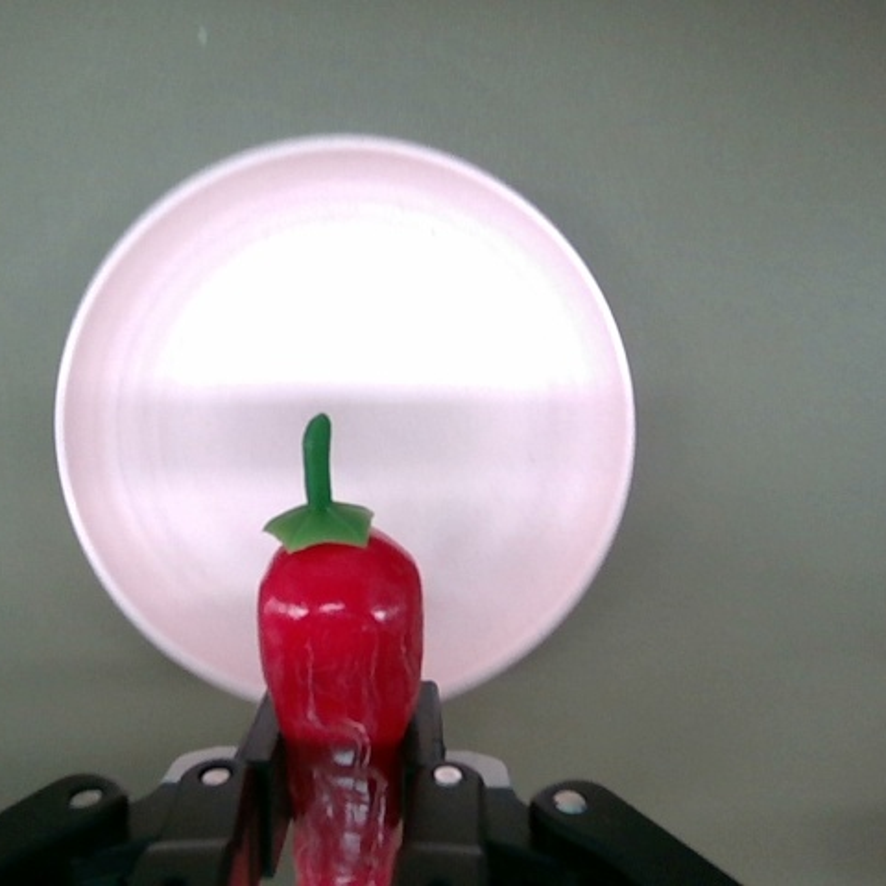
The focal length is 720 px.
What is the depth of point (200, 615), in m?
0.261
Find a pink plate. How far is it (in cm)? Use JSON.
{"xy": [362, 281], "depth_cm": 25.8}
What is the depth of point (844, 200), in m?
0.271
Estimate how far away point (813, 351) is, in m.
0.279
